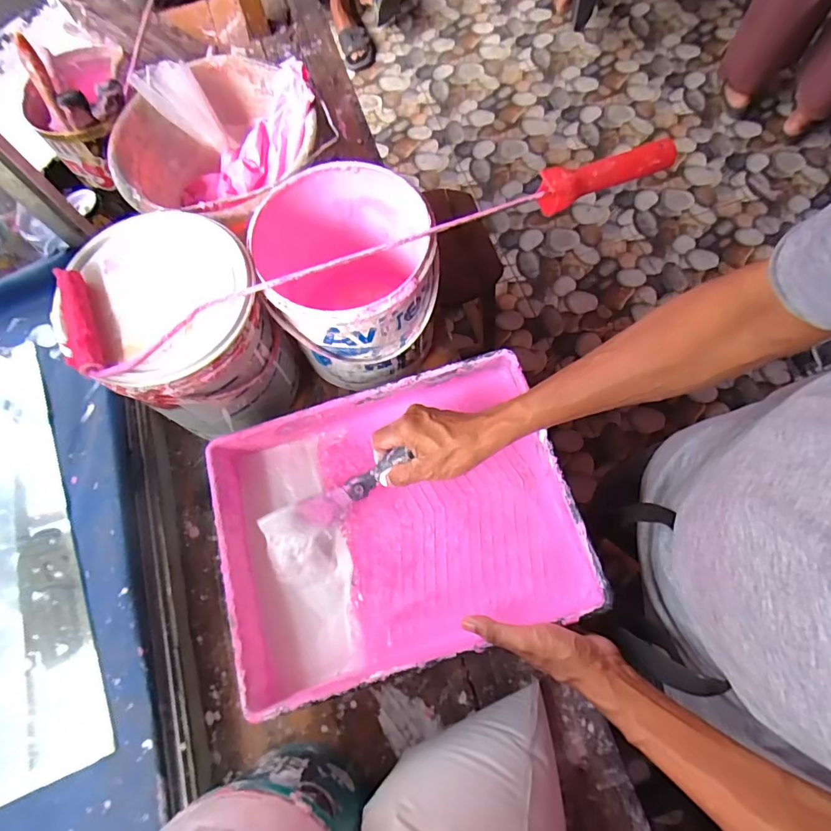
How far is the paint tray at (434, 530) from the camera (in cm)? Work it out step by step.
Edge pixels: (223, 585), (563, 474)
Actual size ≈ 38.1 cm
Size in pixels = √((563 − 223)² + (585 − 474)²) = 358 px
Focal length ≈ 480 px
Depth = focal length × actual size ÷ size in pixels = 480 × 38.1 ÷ 358 = 51.1 cm
